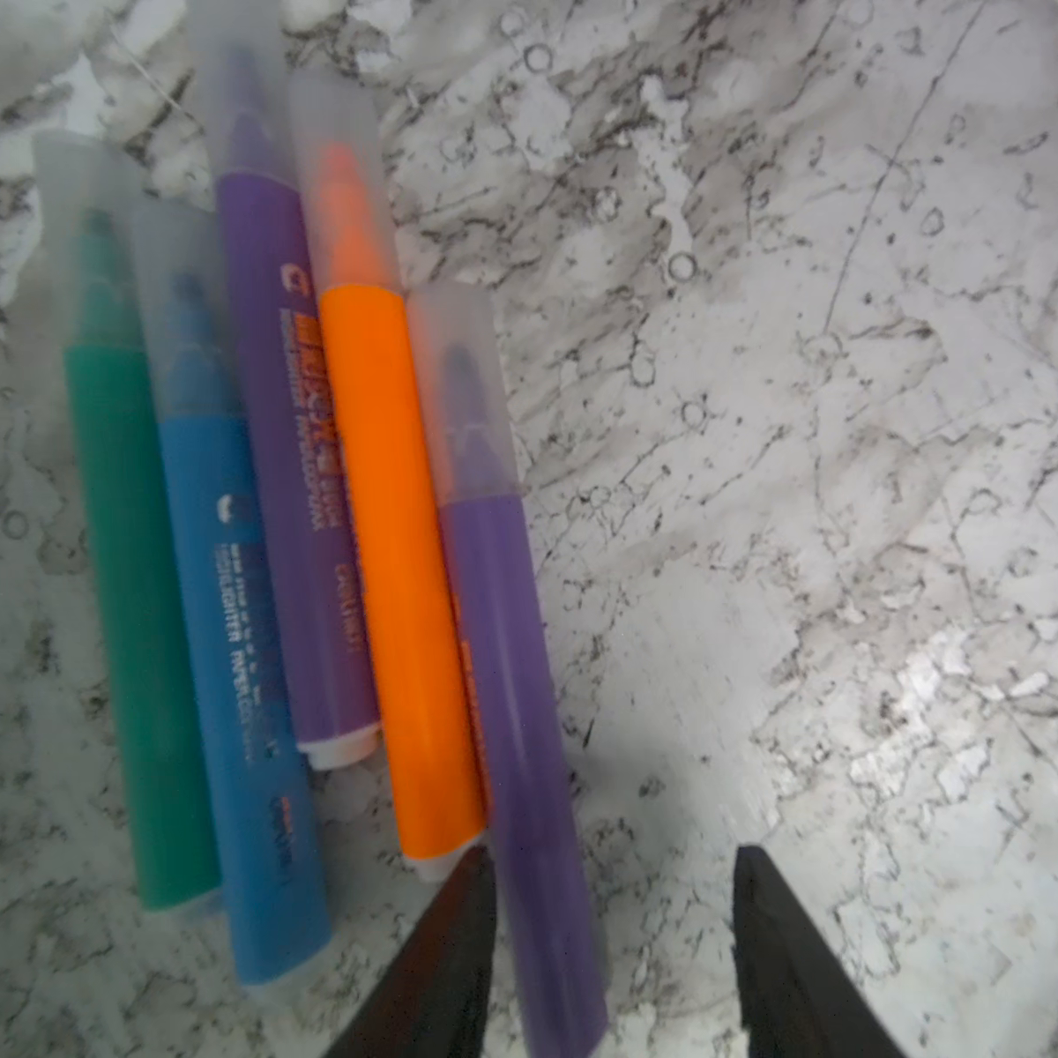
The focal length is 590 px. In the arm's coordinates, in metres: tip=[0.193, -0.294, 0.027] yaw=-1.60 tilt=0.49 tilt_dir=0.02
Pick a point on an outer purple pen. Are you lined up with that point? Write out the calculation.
Outer purple pen: at (520, 713)
Going straight down, the gripper lands at: (610, 819)
Gap right in the picture ~ -0.015 m
Gap up in the picture ~ 0.023 m
Picture right, in the arm's axes = (cos(yaw), sin(yaw)) = (cos(-1.60), sin(-1.60)) = (-0.029, -1.000)
Picture up, in the arm's axes = (-sin(yaw), cos(yaw)) = (1.000, -0.029)
Move = gap right * picture right + gap up * picture up = -0.015 * (-0.029, -1.000) + 0.023 * (1.000, -0.029) = (0.023, 0.014) m
Goal = tip + move = (0.193, -0.294) + (0.023, 0.014) = (0.216, -0.280) m
Length of the move = sqrt(0.023**2 + 0.014**2) = 0.027 m
Lined up (within 0.02 m)? 0.027 >= 0.02, so no
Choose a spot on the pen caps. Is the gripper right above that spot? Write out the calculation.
Pen caps: at (464, 393)
Going straight down, the gripper lands at: (610, 819)
Gap right in the picture ~ -0.027 m
Gap up in the picture ~ 0.077 m
Picture right, in the arm's axes = (cos(yaw), sin(yaw)) = (cos(-1.60), sin(-1.60)) = (-0.029, -1.000)
Picture up, in the arm's axes = (-sin(yaw), cos(yaw)) = (1.000, -0.029)
Move = gap right * picture right + gap up * picture up = -0.027 * (-0.029, -1.000) + 0.077 * (1.000, -0.029) = (0.078, 0.025) m
Goal = tip + move = (0.193, -0.294) + (0.078, 0.025) = (0.271, -0.269) m
Length of the move = sqrt(0.078**2 + 0.025**2) = 0.082 m
Lined up (within 0.02 m)? 0.082 >= 0.02, so no
